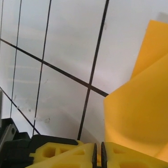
Input: Point x=87, y=119 is how far from point x=14, y=95, in metres?
Output: Around 0.205 m
Input: What's the camera depth reading for point x=164, y=165, in metres?
Output: Around 0.063 m
Input: Does the gap between the lens and point x=14, y=95 exceed 0.2 m?
Output: Yes
Input: Distance between point x=15, y=72 and point x=75, y=96 please
In metres, please.
Output: Around 0.179 m
Input: Is point x=15, y=72 farther from the camera than point x=131, y=72, or is it the other way around?
Output: Point x=15, y=72
Input: What depth does the camera see point x=128, y=20 at, in metres?
Output: Around 0.131 m
